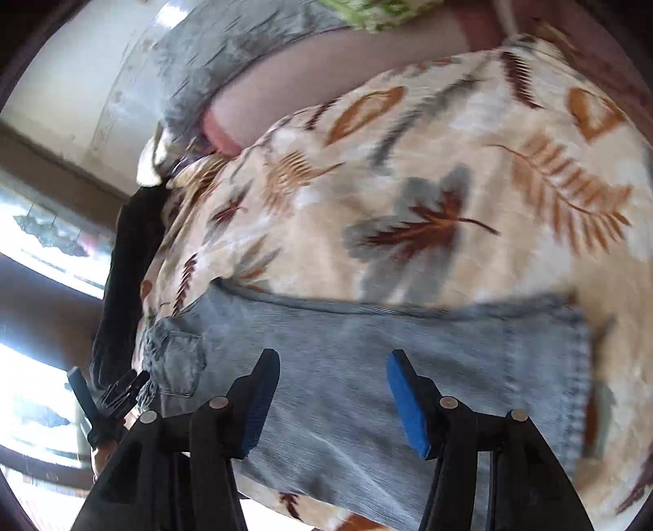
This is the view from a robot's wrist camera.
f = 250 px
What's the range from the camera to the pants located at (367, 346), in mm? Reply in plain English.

It's roughly 207 millimetres from the lens.

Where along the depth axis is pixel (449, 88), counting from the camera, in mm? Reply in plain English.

Estimated at 248 millimetres.

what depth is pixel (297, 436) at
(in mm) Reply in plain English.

Pixel (297, 436) sits about 208 millimetres away.

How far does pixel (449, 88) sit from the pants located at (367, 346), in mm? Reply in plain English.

Roughly 372 millimetres.

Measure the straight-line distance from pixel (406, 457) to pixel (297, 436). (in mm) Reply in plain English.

Looks like 104 millimetres.

